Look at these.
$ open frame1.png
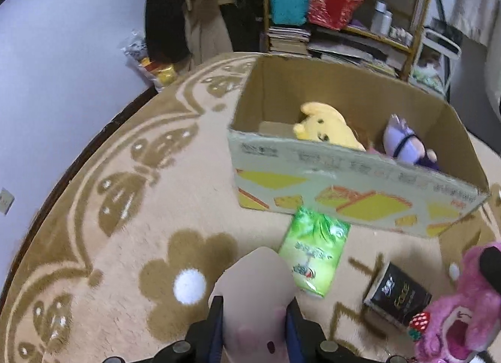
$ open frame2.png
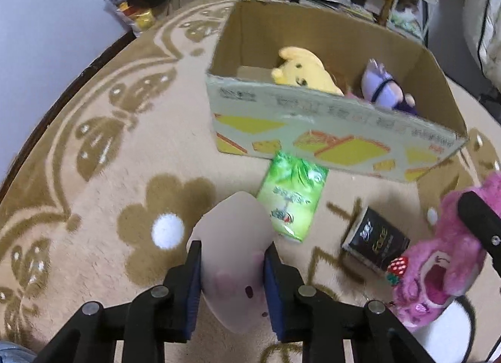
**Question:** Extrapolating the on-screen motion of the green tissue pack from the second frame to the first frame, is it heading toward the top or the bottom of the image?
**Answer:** the bottom

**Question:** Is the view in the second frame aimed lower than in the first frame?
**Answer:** yes

